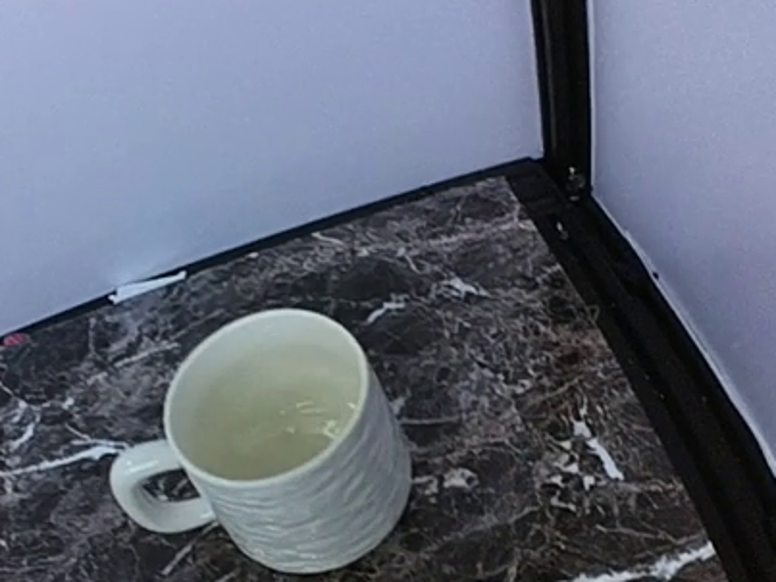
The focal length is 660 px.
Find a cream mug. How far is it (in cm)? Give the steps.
Position in the image: (284, 434)
Endpoints: (173, 379), (391, 528)
Size in the image = sqrt((391 - 173)**2 + (528 - 379)**2) = 264 px
True size ~ 12.0 cm
Depth = focal length * true size / size in the image = 660 * 12.0 / 264 = 30.0 cm
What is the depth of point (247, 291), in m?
0.443
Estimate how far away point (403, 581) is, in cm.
29.3
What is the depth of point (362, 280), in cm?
41.8
